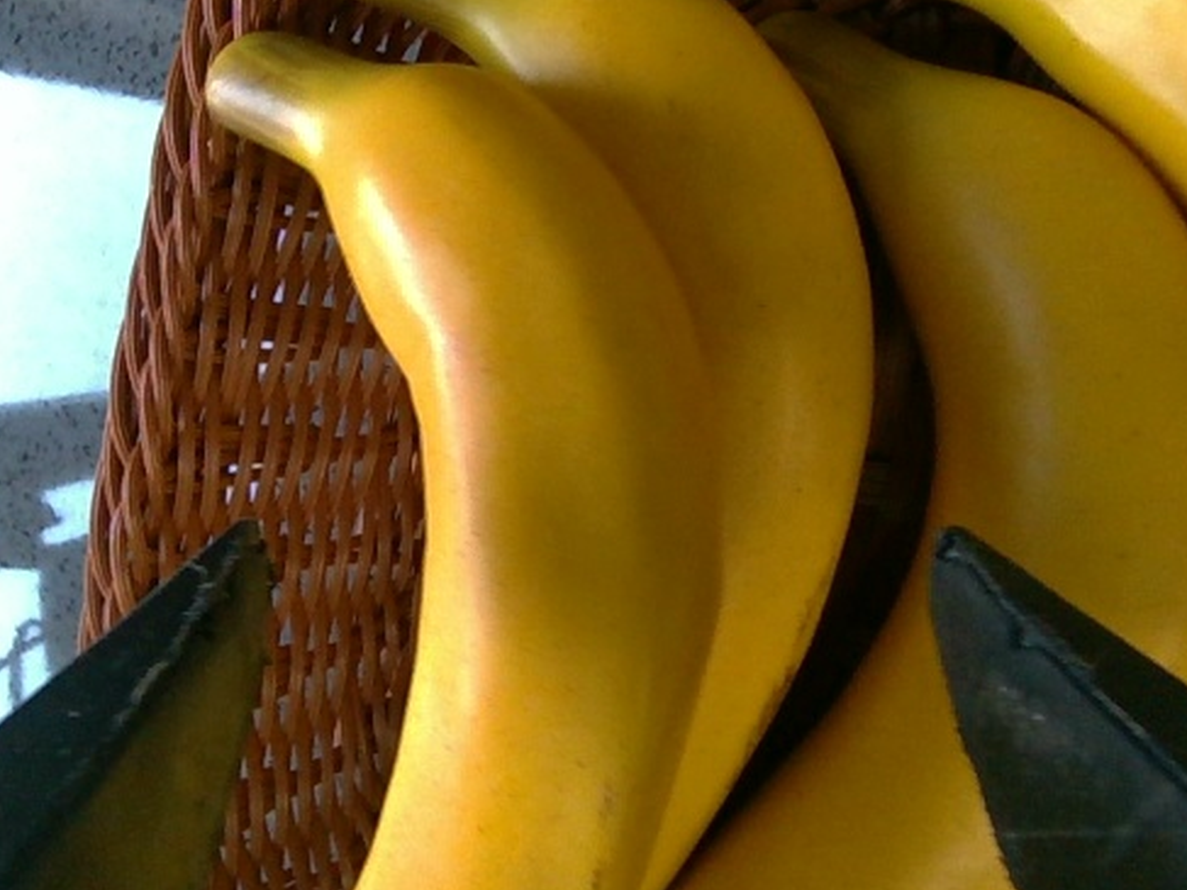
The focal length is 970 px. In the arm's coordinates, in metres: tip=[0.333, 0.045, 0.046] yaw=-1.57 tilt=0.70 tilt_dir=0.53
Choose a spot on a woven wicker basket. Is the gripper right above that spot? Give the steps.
Woven wicker basket: at (257, 403)
Going straight down, the gripper lands at: (609, 547)
Error right in the image ≈ -0.083 m
Error up in the image ≈ 0.014 m
Image right, in the arm's axes = (cos(yaw), sin(yaw)) = (cos(-1.57), sin(-1.57)) = (0.001, -1.000)
Image up, in the arm's axes = (-sin(yaw), cos(yaw)) = (1.000, 0.001)
Move = error right × image right + error up × image up = -0.083 × (0.001, -1.000) + 0.014 × (1.000, 0.001) = (0.014, 0.083) m
New position = tip + move = (0.333, 0.045) + (0.014, 0.083) = (0.347, 0.128) m
Distance to move = √(0.014² + 0.083²) = 0.084 m
Lined up (within 0.02 m)? 0.084 ≥ 0.02, so no
